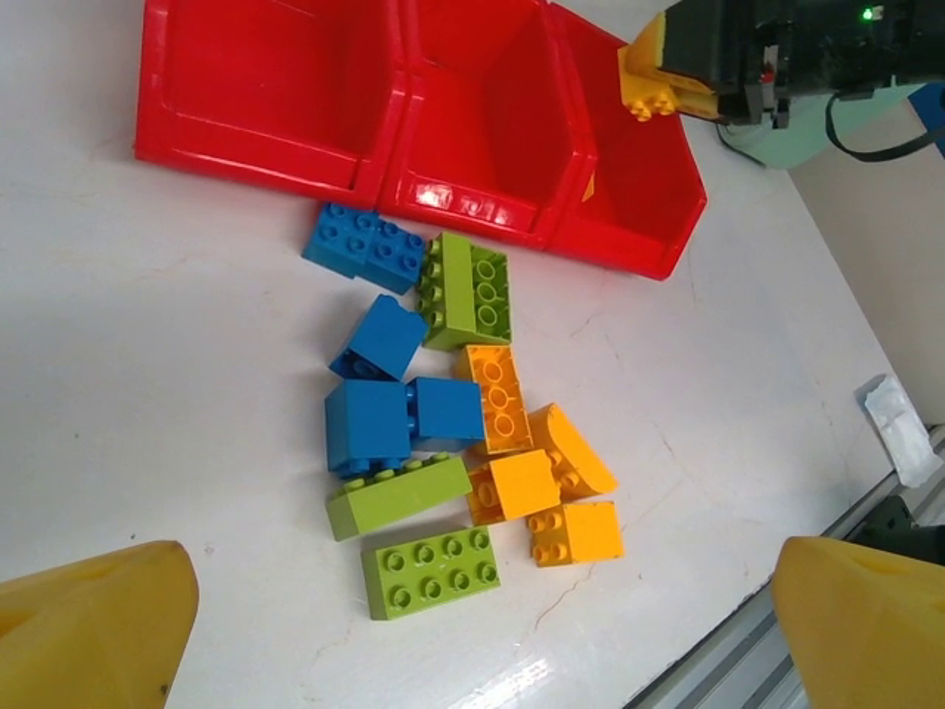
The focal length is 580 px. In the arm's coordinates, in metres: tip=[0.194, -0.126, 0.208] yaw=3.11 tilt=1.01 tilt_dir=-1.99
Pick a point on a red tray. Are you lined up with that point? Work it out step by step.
Red tray: pixel (281, 95)
Where the gripper would land if lowered straight down: (242, 612)
Gap right in the picture ≈ -0.026 m, after correcting for the viewing angle (in raw pixels, the point is right of the landing spot)
Gap up in the picture ≈ 0.288 m
Picture right, in the arm's axes = (cos(yaw), sin(yaw)) = (cos(3.11), sin(3.11)) = (-1.000, 0.032)
Picture up, in the arm's axes = (-sin(yaw), cos(yaw)) = (-0.032, -1.000)
Move = gap right * picture right + gap up * picture up = -0.026 * (-1.000, 0.032) + 0.288 * (-0.032, -1.000) = (0.017, -0.289) m
New position = tip + move = (0.194, -0.126) + (0.017, -0.289) = (0.211, -0.415) m
Distance to move = sqrt(0.017^2 + (-0.289)^2) = 0.289 m
Lined up (within 0.02 m)? 0.289 >= 0.02, so no
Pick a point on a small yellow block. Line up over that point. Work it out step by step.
Small yellow block: pixel (569, 532)
Where the gripper would land if lowered straight down: (242, 612)
Gap right in the picture ≈ 0.157 m
Gap up in the picture ≈ 0.041 m
Picture right, in the arm's axes = (cos(yaw), sin(yaw)) = (cos(3.11), sin(3.11)) = (-1.000, 0.032)
Picture up, in the arm's axes = (-sin(yaw), cos(yaw)) = (-0.032, -1.000)
Move = gap right * picture right + gap up * picture up = 0.157 * (-1.000, 0.032) + 0.041 * (-0.032, -1.000) = (-0.158, -0.036) m
New position = tip + move = (0.194, -0.126) + (-0.158, -0.036) = (0.036, -0.162) m
Distance to move = sqrt((-0.158)^2 + (-0.036)^2) = 0.162 m
Lined up before the move (within 0.02 m)? 0.162 >= 0.02, so no
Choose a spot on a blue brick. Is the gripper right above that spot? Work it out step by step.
Blue brick: pixel (381, 347)
Where the gripper would land if lowered straight down: (242, 612)
Gap right in the picture ≈ 0.042 m
Gap up in the picture ≈ 0.121 m
Picture right, in the arm's axes = (cos(yaw), sin(yaw)) = (cos(3.11), sin(3.11)) = (-1.000, 0.032)
Picture up, in the arm's axes = (-sin(yaw), cos(yaw)) = (-0.032, -1.000)
Move = gap right * picture right + gap up * picture up = 0.042 * (-1.000, 0.032) + 0.121 * (-0.032, -1.000) = (-0.046, -0.120) m
New position = tip + move = (0.194, -0.126) + (-0.046, -0.120) = (0.148, -0.246) m
Distance to move = sqrt((-0.046)^2 + (-0.120)^2) = 0.129 m
Lined up (within 0.02 m)? 0.129 >= 0.02, so no
